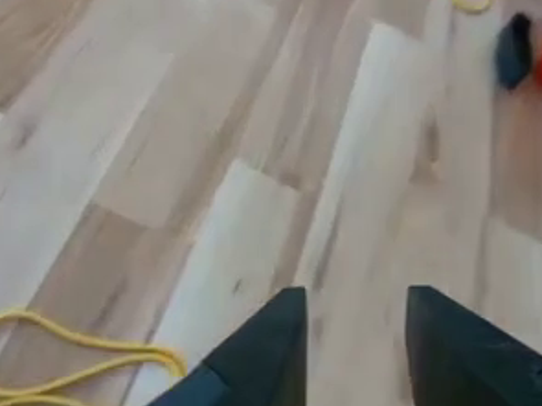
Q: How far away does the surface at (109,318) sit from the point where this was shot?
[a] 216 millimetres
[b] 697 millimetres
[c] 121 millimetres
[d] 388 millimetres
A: a
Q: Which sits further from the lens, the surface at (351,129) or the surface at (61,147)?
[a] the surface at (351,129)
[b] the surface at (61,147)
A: a
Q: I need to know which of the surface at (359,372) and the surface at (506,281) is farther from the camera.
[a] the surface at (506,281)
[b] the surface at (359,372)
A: a
